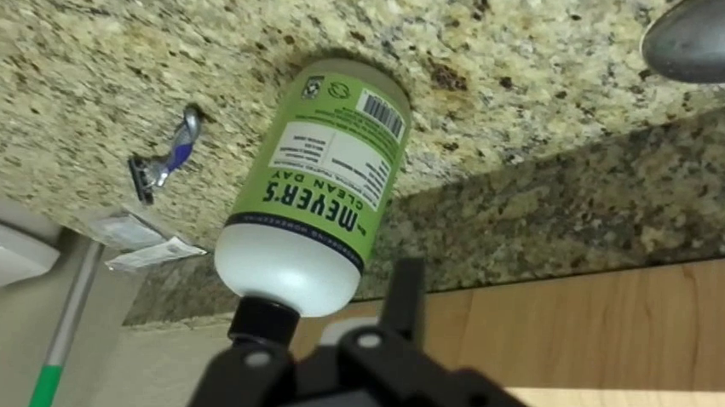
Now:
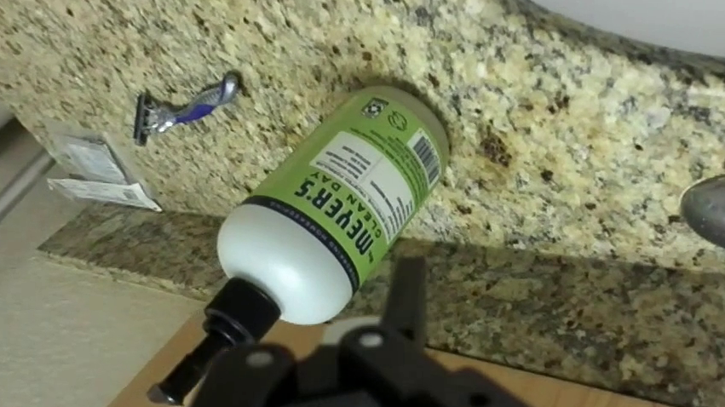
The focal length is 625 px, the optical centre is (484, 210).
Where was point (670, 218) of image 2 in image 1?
[641, 74]
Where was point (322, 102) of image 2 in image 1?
[276, 100]
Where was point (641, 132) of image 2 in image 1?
[570, 1]
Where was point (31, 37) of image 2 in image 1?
[20, 147]
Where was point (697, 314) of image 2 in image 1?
[703, 160]
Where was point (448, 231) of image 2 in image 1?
[448, 172]
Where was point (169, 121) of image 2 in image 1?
[163, 172]
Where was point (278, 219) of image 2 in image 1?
[257, 229]
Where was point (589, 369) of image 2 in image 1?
[614, 253]
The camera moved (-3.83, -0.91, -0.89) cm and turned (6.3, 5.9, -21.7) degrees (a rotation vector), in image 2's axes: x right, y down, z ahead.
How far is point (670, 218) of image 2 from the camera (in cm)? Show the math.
Same point in image 1: (641, 74)
Lens distortion: small
Without the rotation = (641, 74) rotated by (-6.3, -5.9, 21.7) degrees = (599, 198)
Disparity in x = 599 - 670 = -71 px
Pixels from centre = 599 - 484 = 115 px
Depth = (focal length × move right - pixels from centre × move ahead) / disparity = (625 × (-3.83) - 115 × (-0.89)) / (-71) = (-2393.75 - (-102.35)) / (-71) = -2291.4 / (-71) = 32.3 cm
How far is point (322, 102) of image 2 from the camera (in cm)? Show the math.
Same point in image 1: (276, 100)
Lens distortion: small
Without the rotation = (276, 100) rotated by (-6.3, -5.9, 21.7) degrees = (253, 84)
Disparity in x = 253 - 322 = -69 px
Pixels from centre = 253 - 484 = -231 px
Depth = (focal length × move right - pixels from centre × move ahead) / disparity = (625 × (-3.83) - (-231) × (-0.89)) / (-69) = (-2393.75 - 205.59) / (-69) = -2599.34 / (-69) = 37.7 cm
